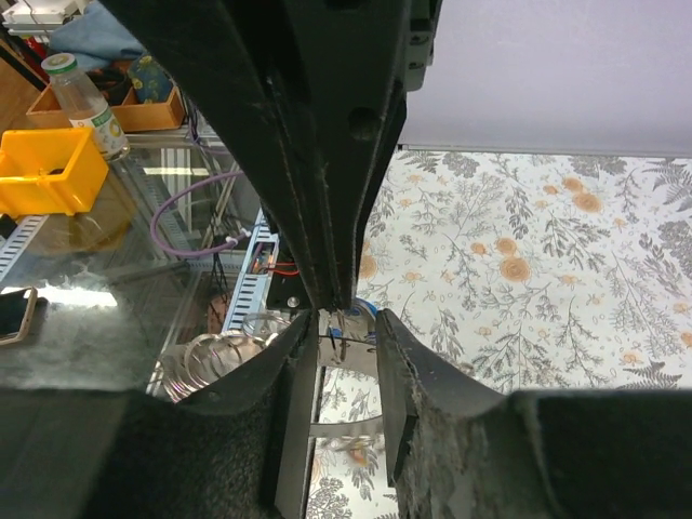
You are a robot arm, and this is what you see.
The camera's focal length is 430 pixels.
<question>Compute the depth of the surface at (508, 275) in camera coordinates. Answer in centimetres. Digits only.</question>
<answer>55.3</answer>
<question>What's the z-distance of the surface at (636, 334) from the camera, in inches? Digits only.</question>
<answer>19.4</answer>
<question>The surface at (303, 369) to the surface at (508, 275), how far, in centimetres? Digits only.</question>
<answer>50.3</answer>
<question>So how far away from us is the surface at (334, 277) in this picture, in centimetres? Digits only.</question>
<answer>14.3</answer>
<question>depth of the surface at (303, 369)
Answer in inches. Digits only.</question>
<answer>4.0</answer>
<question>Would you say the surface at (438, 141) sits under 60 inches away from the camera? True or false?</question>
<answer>true</answer>
